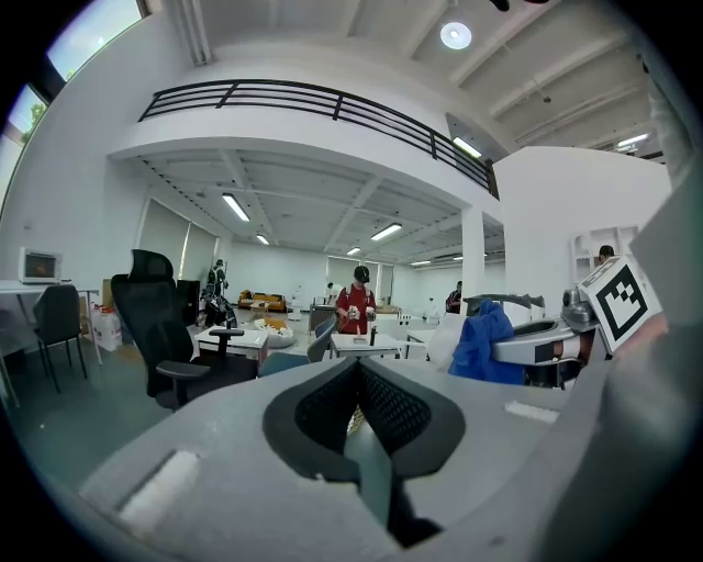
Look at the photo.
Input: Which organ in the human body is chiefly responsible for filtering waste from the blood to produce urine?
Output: The kidneys filter waste from the blood to produce urine.
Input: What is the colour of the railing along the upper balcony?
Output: The railing along the upper balcony is black.
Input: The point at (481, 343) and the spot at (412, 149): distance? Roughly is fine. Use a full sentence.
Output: The Euclidean distance from the point at (481, 343) to the spot at (412, 149) measures 2.3 m.
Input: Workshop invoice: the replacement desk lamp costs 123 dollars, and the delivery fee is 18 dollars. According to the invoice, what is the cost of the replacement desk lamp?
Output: 123 dollars
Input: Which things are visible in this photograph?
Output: The photograph shows office chairs, tables, several people, ceiling lights, a balcony railing, a cube with a printed marker, and a gripper in the foreground.
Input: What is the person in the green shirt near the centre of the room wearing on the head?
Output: The person near the centre is wearing a red shirt rather than a green one, along with a dark cap.
